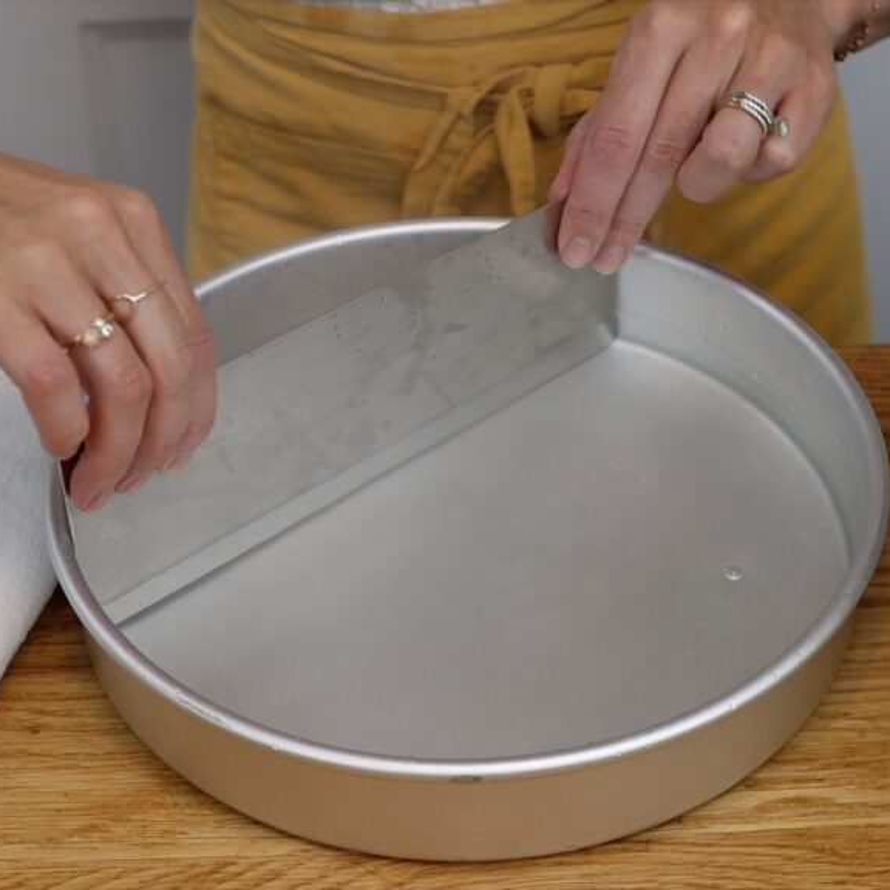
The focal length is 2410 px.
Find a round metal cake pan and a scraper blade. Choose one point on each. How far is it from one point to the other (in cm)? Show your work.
Round metal cake pan: at (524, 581), depth: about 74.4 cm
Scraper blade: at (349, 404), depth: about 76.2 cm
Gap in the image plane: about 7.8 cm
Depth gap = 76.2 - 74.4 = 1.8 cm
Straight-line distance = sqrt(gap in the image plane^2 + depth gap^2) = sqrt(7.8^2 + 1.8^2) = 8.0 cm
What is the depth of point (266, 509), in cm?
76.2
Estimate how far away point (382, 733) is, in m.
0.695
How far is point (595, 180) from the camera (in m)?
0.753
